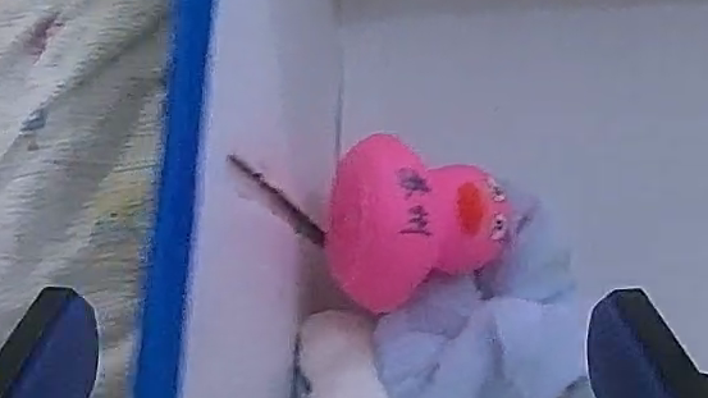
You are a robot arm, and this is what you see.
Measuring distance in pixels from the image's bottom edge, which of the pink toy or the light blue plush is farther?

the pink toy

Is the horizontal gap from the light blue plush to the left edge bigger than half the image width?

yes

Would a small pan to the right move the light blue plush closer to the edge of the picture?

no

In top-left-origin pixel coordinates, would checking whether the y of the light blue plush is below the y of the pink toy numerically return true?

no

